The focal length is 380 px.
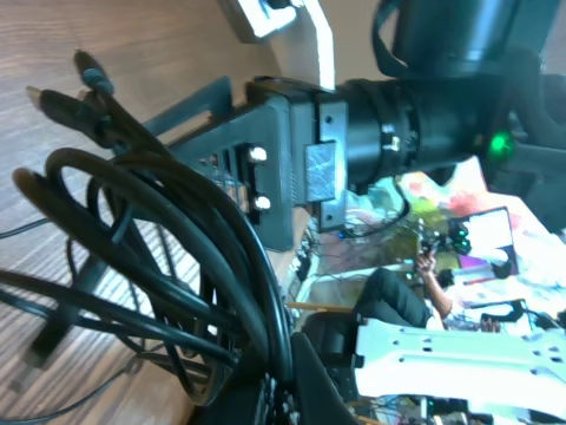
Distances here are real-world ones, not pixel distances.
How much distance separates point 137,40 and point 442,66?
36.2cm

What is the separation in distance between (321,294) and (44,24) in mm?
2259

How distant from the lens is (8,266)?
0.268 m

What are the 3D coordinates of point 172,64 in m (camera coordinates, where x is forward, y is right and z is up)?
(0.479, -0.138, 0.186)

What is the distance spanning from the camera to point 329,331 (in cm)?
39.7

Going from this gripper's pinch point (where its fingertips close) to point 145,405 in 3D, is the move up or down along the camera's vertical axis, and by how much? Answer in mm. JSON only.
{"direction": "down", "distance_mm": 142}

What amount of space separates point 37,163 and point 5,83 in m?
0.064

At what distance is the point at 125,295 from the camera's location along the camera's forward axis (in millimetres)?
349

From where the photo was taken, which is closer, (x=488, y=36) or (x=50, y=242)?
(x=488, y=36)

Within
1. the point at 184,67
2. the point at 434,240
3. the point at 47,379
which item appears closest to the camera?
the point at 47,379

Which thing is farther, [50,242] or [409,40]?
[50,242]

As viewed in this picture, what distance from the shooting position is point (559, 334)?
341mm

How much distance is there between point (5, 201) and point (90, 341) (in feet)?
0.417

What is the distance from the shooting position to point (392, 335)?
1.240 feet

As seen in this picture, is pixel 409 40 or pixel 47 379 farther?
pixel 47 379

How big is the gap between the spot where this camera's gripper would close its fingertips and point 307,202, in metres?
0.083

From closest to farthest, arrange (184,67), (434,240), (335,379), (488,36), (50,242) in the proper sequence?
(488,36) < (50,242) < (335,379) < (184,67) < (434,240)

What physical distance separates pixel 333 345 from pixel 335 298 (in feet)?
6.817

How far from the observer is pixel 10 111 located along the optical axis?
29.0 cm

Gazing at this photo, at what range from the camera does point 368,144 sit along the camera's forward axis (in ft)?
0.610

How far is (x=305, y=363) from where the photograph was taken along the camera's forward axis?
0.074 metres

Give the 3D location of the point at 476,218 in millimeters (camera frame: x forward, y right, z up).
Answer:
(2264, 1154, -38)

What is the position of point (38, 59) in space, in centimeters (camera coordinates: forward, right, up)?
(32.0, -20.6, 12.9)

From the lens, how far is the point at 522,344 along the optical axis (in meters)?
0.342

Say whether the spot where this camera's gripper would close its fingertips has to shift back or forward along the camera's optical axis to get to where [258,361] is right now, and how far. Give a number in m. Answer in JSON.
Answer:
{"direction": "back", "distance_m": 0.021}

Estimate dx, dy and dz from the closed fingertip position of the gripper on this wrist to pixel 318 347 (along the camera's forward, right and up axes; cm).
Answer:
(28.8, 3.7, -10.2)

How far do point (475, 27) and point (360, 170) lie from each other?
0.086m
